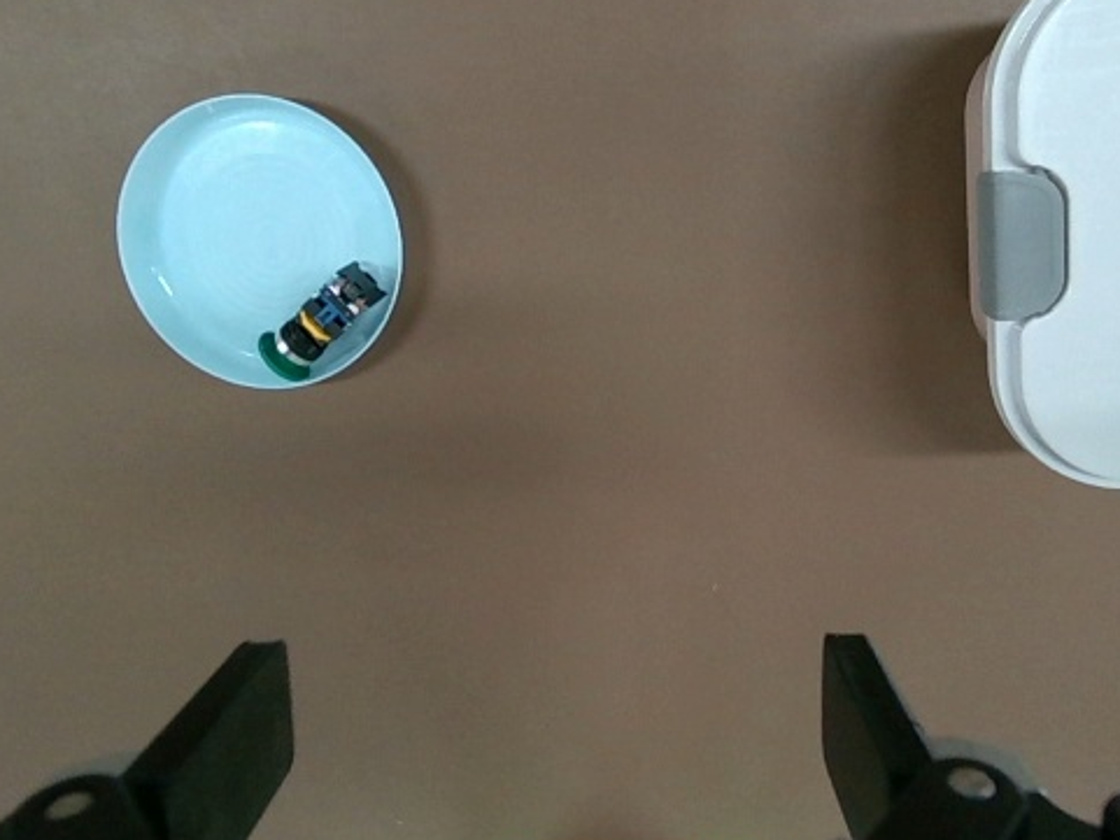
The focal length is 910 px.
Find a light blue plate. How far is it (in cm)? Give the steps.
Pixel: (252, 198)
Edges: (259, 96), (259, 387)
Apparent size = 387 - 96 = 291 px
Actual size ≈ 18.4 cm
Depth = focal length * actual size / apparent size = 910 * 18.4 / 291 = 57.5 cm
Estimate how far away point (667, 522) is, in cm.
59.3
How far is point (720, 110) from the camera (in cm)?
53.4
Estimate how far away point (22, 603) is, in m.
0.653
